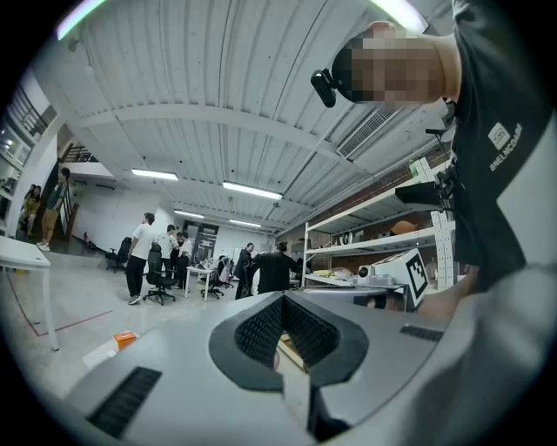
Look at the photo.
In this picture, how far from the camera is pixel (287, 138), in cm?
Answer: Somewhere near 151.1 cm.
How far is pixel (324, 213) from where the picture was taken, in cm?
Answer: Somewhere near 312.0 cm.
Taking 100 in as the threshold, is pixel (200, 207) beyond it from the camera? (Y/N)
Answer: Y
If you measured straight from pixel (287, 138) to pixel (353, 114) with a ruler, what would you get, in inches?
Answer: 34.8 in
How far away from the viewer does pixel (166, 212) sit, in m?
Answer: 4.064 m or so.
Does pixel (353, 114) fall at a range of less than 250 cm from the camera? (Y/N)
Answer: Y
